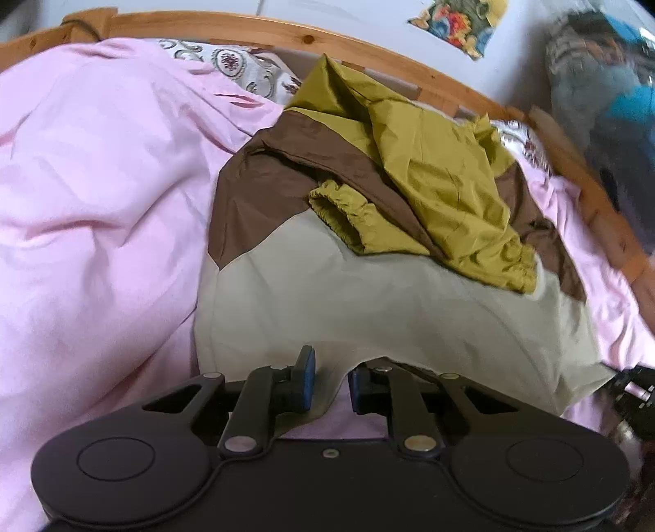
Query: depth check: the spot at (349, 80) vs the spot at (244, 317), which is farther
Result: Out of the spot at (349, 80) and the spot at (244, 317), the one further from the camera is the spot at (349, 80).
Query: Depth of the spot at (404, 163) from the viewer?
Result: The picture puts the spot at (404, 163) at a depth of 0.377 m.
Query: Give the depth of the spot at (434, 222) relative to the camera.
Result: The camera sees the spot at (434, 222) at a depth of 0.344 m.
Query: Is the spot at (321, 60) at a shallower depth than the spot at (115, 172)?
Result: no
